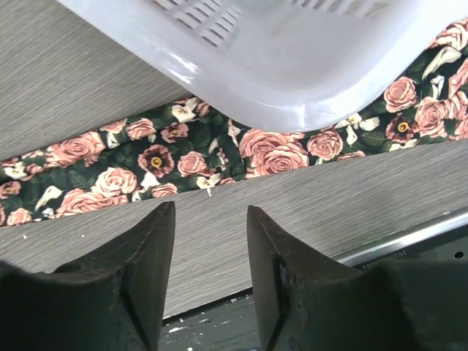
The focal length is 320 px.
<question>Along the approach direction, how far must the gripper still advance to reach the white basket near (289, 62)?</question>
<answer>21 mm forward.</answer>
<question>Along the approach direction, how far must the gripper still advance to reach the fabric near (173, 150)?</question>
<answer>67 mm forward.</answer>
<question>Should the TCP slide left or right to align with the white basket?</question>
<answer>That's right.</answer>
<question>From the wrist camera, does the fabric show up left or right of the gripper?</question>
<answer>Looks like left.</answer>
